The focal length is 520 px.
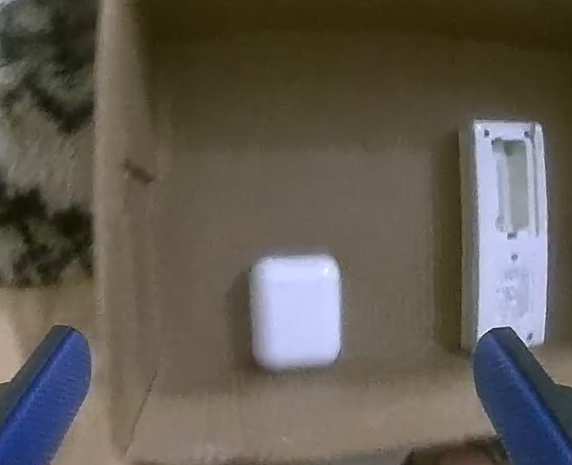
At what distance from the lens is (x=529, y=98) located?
262 millimetres

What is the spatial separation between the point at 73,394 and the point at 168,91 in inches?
6.70

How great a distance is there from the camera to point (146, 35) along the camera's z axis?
20.9cm

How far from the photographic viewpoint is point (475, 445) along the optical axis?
0.233 m

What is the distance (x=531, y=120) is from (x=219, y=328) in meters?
0.199

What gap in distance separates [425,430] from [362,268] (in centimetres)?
9.8

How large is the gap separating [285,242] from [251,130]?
0.184 ft

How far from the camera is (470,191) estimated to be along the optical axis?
0.251 metres

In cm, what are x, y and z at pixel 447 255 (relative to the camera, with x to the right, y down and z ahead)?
(8.2, 1.3, 26.0)

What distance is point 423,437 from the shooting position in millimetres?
167

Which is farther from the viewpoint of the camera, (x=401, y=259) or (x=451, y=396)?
(x=401, y=259)

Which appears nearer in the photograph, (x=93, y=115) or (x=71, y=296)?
(x=93, y=115)

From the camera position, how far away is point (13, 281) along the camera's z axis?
0.808ft

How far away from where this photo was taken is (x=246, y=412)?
194 millimetres

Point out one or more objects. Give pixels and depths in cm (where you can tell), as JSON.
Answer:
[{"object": "white earbud case", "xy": [294, 312], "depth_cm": 23.2}, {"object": "open cardboard box", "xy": [128, 117]}, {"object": "white remote", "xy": [506, 235], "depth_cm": 24.6}]

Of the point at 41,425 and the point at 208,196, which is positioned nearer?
the point at 41,425

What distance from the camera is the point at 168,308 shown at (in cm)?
23.9

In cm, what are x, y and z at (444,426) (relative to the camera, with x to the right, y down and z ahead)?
(5.7, 7.1, 17.4)
